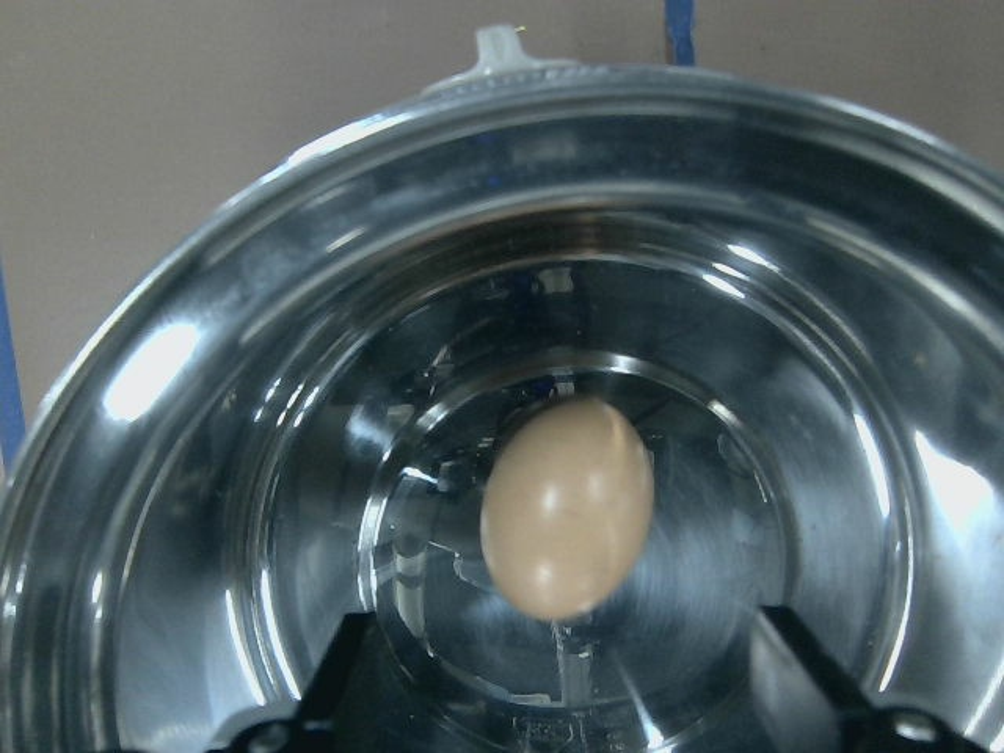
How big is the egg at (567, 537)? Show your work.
Physical size ≈ 6.0 cm
Opposite edges: (567, 402), (567, 618)
Size in pixels = 618 - 402 = 216 px
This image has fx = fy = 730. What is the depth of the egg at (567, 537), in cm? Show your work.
Distance from the camera = focal length · physical size / size in pixels = 730 · 6.0 / 216 = 20.3 cm
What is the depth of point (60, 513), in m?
0.135
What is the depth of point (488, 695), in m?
0.233
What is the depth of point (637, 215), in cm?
16.7
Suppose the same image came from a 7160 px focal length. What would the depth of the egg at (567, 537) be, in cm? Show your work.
Distance from the camera = focal length · physical size / size in pixels = 7160 · 6.0 / 216 = 198.9 cm
